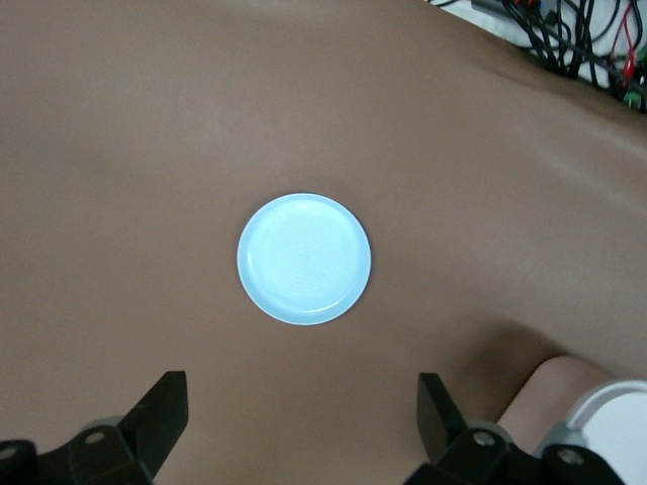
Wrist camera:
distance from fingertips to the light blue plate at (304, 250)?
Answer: The light blue plate at (304, 250) is 0.396 metres away.
